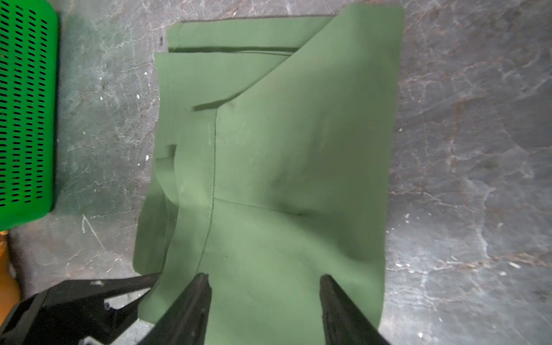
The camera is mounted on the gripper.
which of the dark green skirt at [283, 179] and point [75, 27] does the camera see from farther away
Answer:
Point [75, 27].
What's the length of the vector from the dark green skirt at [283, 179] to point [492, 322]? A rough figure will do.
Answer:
About 15 cm.
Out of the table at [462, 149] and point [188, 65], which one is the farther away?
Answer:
Farther: point [188, 65]
